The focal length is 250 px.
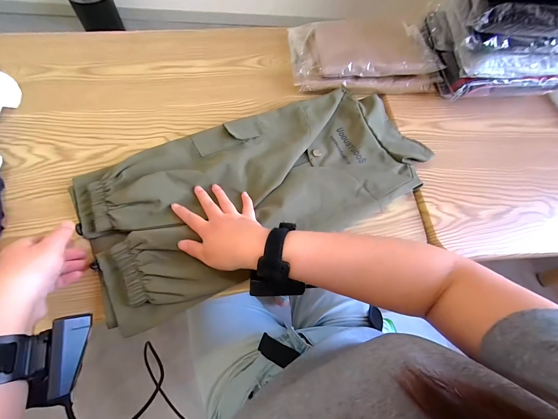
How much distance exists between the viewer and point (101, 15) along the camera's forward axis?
154.1 cm

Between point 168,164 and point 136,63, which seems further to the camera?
point 136,63

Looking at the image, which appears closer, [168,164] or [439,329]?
[439,329]

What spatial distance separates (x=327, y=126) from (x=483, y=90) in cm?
31.4

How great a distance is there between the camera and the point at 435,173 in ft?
1.53

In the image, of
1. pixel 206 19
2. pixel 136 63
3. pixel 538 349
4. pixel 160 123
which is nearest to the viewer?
pixel 538 349

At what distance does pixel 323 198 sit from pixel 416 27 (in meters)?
0.50

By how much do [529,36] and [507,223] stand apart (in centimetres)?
31.7

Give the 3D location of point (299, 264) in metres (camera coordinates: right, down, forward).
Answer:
(0.022, 0.059, 0.273)

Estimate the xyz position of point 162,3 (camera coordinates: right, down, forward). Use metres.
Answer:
(-0.744, -1.313, 1.625)

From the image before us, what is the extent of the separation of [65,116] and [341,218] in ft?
1.69

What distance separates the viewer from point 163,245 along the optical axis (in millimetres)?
337

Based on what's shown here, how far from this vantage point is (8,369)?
0.20 meters

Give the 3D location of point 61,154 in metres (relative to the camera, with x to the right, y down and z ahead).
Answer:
(-0.351, -0.089, 0.411)

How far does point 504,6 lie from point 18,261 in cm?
72.8

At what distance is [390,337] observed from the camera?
22.5 cm

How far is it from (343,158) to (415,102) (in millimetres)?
237

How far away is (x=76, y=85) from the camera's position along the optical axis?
488 mm

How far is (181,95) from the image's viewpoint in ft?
1.64

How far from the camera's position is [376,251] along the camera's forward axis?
27.4cm

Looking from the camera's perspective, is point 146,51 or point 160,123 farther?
point 146,51

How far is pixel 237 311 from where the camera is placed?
1.882ft

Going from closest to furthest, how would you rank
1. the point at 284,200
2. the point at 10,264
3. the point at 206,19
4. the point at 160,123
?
the point at 10,264 < the point at 284,200 < the point at 160,123 < the point at 206,19
